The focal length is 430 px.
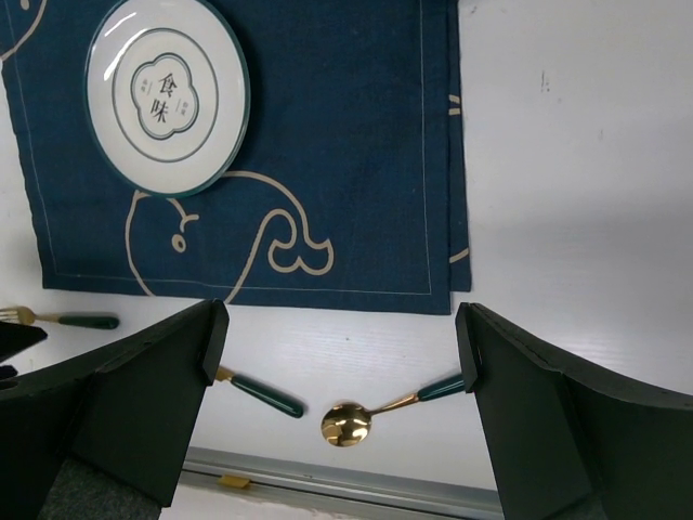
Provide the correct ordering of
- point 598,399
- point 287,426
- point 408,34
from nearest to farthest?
point 598,399, point 408,34, point 287,426

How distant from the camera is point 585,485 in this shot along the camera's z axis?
71 millimetres

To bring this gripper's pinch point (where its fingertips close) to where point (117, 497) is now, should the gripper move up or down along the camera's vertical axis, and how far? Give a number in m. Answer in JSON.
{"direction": "down", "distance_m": 0.032}

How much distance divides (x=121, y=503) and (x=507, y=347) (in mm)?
95

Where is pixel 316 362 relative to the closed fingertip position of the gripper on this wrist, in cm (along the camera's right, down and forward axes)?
(-3.1, 8.0, 25.3)

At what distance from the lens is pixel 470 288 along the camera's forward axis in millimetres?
343

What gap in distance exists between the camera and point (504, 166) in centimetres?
31.9

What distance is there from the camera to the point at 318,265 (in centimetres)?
37.8

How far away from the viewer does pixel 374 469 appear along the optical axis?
1.335 ft

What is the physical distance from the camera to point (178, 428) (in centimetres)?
11.8

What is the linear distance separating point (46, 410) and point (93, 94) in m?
0.439

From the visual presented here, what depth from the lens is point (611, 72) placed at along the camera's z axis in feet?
0.943

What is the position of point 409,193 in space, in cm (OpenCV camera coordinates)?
(4.3, -5.1, 34.2)

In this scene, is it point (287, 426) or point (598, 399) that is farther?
point (287, 426)

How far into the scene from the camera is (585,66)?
0.291 metres

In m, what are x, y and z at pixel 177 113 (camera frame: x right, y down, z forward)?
(-0.166, -0.133, 0.391)

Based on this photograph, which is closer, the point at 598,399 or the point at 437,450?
the point at 598,399

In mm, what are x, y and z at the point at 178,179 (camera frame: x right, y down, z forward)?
(-167, -73, 397)

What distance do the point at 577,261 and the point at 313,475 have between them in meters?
0.324

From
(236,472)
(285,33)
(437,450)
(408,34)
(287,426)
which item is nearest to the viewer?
(408,34)

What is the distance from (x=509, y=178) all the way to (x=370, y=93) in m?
0.126

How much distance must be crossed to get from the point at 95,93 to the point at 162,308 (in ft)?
0.727

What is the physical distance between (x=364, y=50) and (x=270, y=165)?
12.3 cm

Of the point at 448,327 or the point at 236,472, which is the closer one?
the point at 448,327

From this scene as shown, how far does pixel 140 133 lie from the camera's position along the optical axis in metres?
0.406

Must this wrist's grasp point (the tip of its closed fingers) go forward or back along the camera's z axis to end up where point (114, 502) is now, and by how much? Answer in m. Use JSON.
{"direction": "back", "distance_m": 0.061}

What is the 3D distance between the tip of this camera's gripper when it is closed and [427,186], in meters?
0.212
